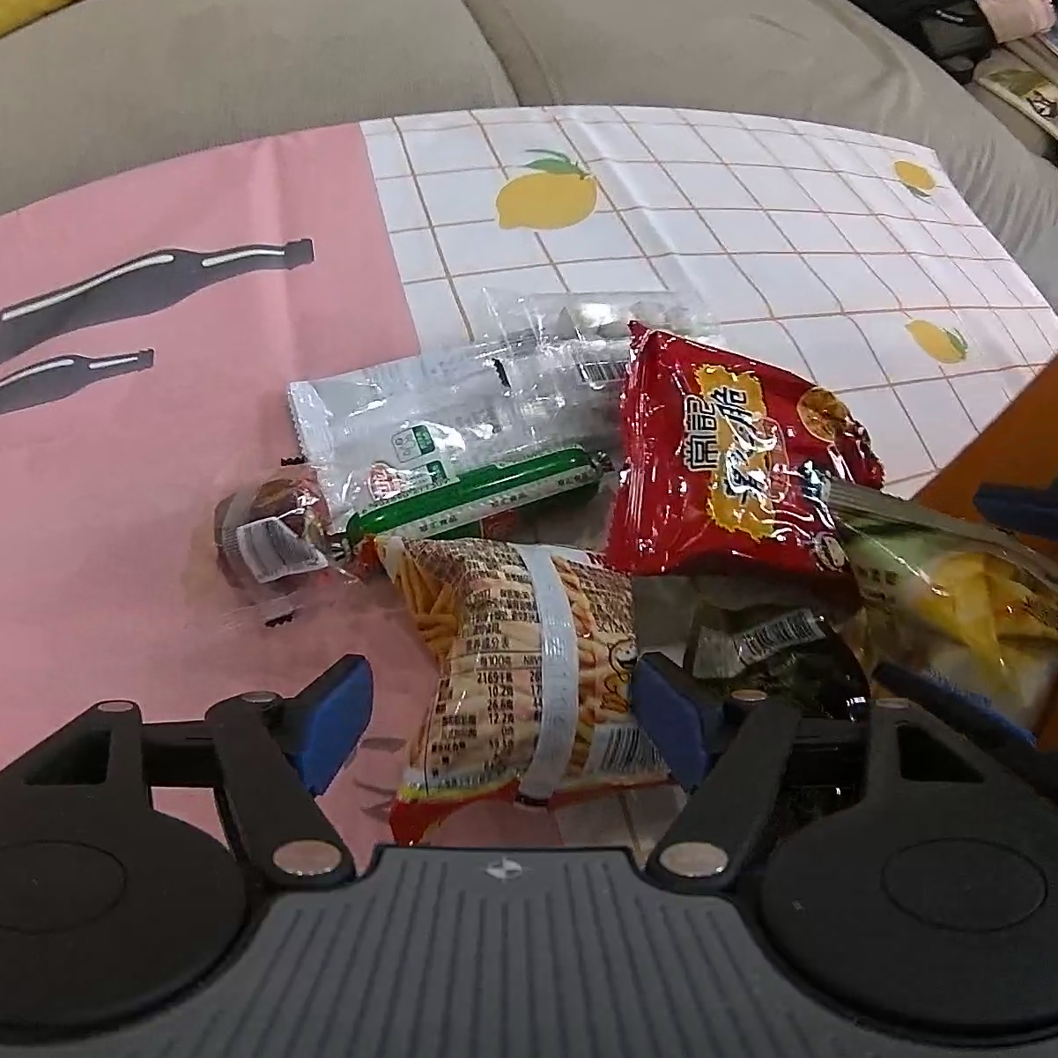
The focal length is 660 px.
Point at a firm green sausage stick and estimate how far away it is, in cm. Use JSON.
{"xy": [474, 496], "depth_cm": 20.5}
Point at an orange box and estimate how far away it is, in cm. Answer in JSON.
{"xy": [1029, 417], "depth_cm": 16.1}
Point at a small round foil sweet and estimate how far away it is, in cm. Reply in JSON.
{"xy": [267, 527], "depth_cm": 17.2}
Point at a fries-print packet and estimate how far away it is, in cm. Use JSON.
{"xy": [544, 654], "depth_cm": 15.4}
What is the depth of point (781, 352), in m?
0.277
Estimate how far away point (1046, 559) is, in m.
0.145
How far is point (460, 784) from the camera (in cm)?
14.9
